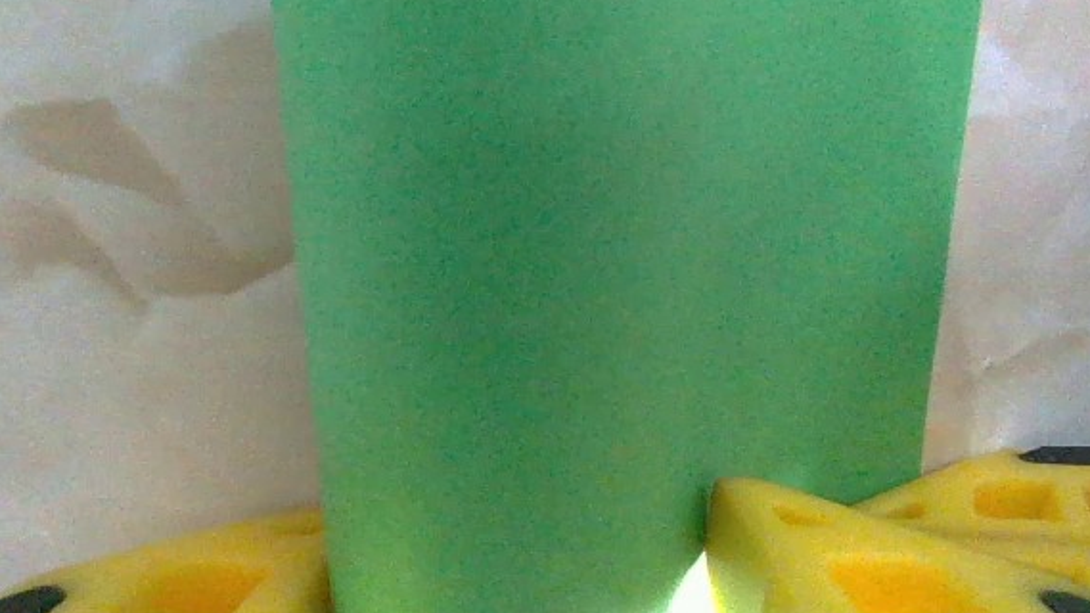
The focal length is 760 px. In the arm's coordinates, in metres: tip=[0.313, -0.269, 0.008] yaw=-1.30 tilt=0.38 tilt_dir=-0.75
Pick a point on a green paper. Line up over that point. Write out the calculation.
Green paper: at (629, 31)
Going straight down, the gripper lands at: (543, 513)
Error right in the picture ≈ 0.006 m
Error up in the picture ≈ 0.058 m
Picture right, in the arm's axes = (cos(yaw), sin(yaw)) = (cos(-1.30), sin(-1.30)) = (0.267, -0.964)
Picture up, in the arm's axes = (-sin(yaw), cos(yaw)) = (0.964, 0.267)
Move = error right × picture right + error up × picture up = 0.006 × (0.267, -0.964) + 0.058 × (0.964, 0.267) = (0.058, 0.010) m
New position = tip + move = (0.313, -0.269) + (0.058, 0.010) = (0.371, -0.259) m
Length of the move = √(0.058² + 0.010²) = 0.059 m
Lined up before moving (within 0.02 m)? 0.059 ≥ 0.02, so no
